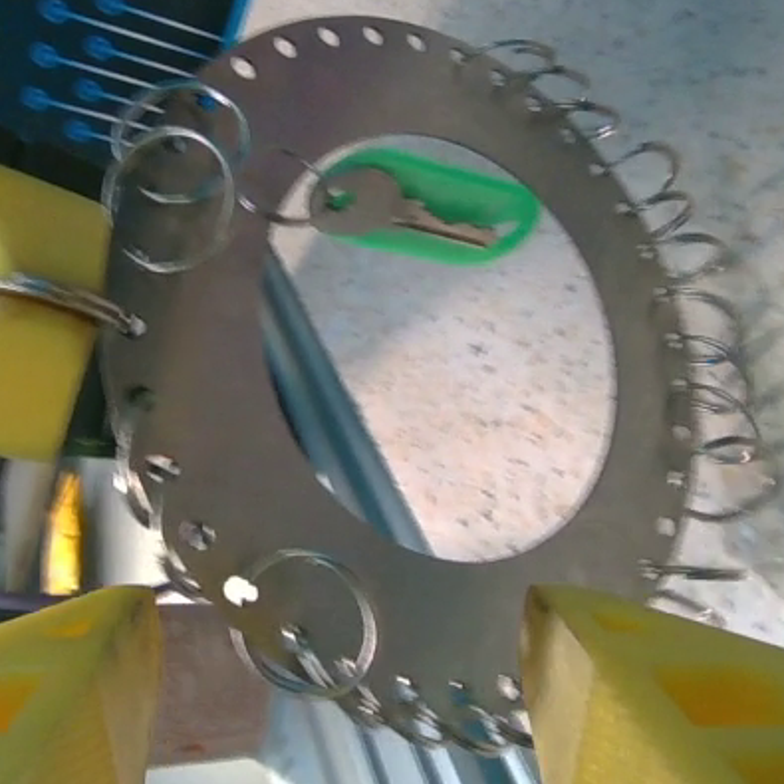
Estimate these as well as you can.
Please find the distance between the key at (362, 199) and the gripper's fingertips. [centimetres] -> 7.9 cm
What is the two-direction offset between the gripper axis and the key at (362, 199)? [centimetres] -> right: 0.5 cm and up: 3.1 cm
